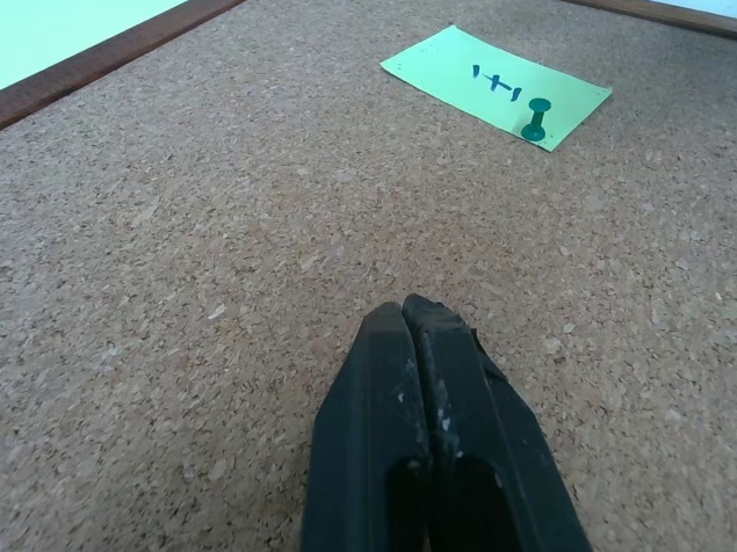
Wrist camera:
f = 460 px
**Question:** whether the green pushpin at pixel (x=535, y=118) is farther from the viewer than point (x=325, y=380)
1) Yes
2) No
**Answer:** 1

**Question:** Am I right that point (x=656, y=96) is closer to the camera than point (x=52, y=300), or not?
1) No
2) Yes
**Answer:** 1

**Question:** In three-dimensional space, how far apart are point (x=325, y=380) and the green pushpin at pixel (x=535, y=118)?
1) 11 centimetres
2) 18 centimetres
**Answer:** 1

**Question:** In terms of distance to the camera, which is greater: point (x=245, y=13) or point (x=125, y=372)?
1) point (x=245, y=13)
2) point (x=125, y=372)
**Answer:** 1

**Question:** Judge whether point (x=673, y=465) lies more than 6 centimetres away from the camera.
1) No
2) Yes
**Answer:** 2

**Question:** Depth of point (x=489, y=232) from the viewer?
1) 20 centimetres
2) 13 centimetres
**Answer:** 2

